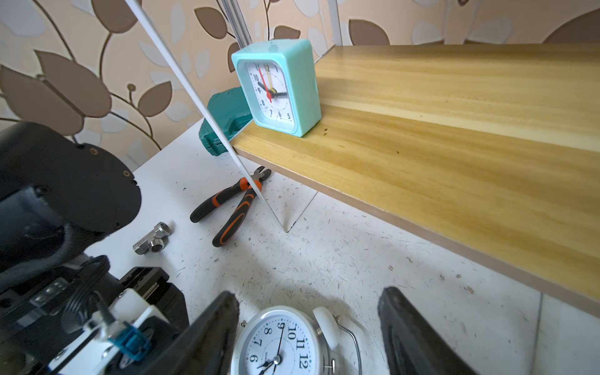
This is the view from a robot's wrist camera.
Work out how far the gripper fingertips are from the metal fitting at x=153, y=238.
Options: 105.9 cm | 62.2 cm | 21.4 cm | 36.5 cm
36.5 cm

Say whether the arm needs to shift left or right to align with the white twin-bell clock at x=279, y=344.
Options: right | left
left

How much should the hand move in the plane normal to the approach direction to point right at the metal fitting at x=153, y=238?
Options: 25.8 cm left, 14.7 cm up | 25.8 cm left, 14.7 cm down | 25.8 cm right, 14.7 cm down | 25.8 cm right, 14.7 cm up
25.8 cm left, 14.7 cm down

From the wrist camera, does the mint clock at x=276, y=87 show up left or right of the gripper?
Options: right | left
left

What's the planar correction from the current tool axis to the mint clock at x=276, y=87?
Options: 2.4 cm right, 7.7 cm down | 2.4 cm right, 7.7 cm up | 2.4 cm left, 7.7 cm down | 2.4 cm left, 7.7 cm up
2.4 cm left, 7.7 cm up

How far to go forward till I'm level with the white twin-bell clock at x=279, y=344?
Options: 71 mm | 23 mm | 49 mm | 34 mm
49 mm

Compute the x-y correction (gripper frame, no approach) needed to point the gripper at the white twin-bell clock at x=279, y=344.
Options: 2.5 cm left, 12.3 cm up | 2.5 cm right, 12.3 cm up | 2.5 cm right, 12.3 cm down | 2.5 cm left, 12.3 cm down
2.5 cm left, 12.3 cm down

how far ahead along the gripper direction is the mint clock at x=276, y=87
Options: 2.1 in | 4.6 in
4.6 in

